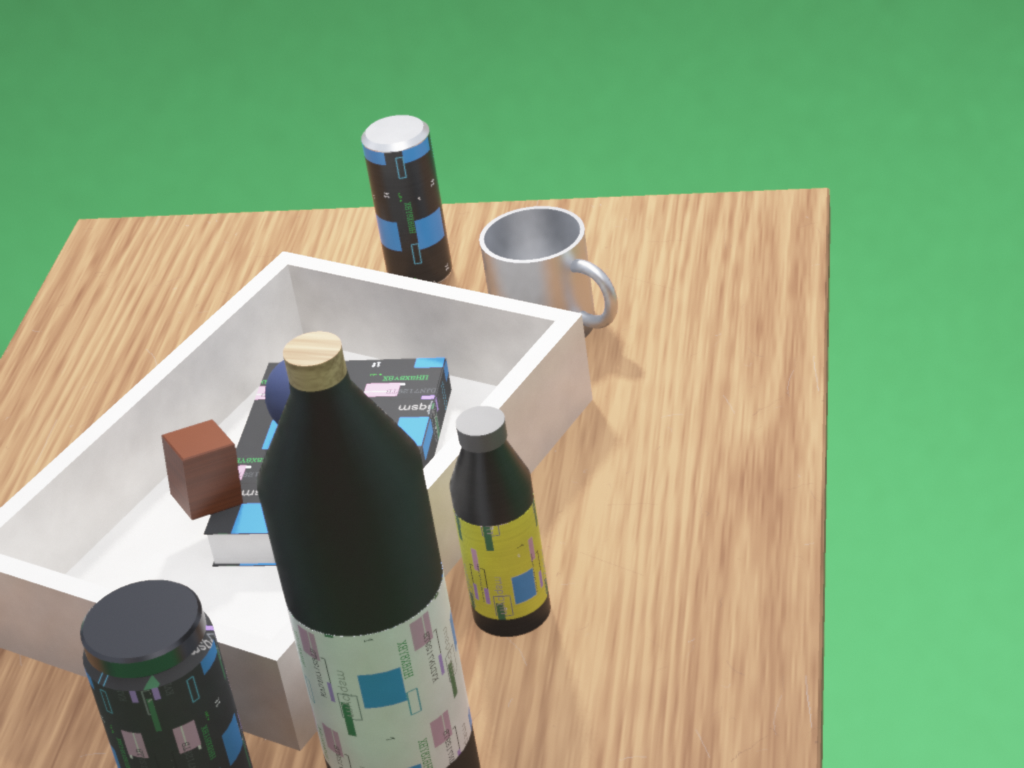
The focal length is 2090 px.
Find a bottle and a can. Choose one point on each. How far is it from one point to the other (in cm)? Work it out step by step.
Bottle: at (498, 527), depth ≈ 127.1 cm
Can: at (407, 198), depth ≈ 161.4 cm
Offset across the image ≈ 24.2 cm
Depth offset = 161.4 - 127.1 = 34.3 cm
Total distance = sqrt(offset across the image^2 + depth offset^2) = sqrt(24.2^2 + 34.3^2) = 42.0 cm
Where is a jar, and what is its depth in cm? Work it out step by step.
Position in the image: (161, 679)
Edge pixels: (96, 702), (224, 666)
Span in the image = sqrt((224 - 96)^2 + (702 - 666)^2) = 133 px
True span ≈ 7.3 cm
Depth = focal length * true span / span in the image = 2090 * 7.3 / 133 = 114.7 cm
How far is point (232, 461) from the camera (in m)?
1.397
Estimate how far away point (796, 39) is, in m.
3.938
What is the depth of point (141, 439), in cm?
146.9
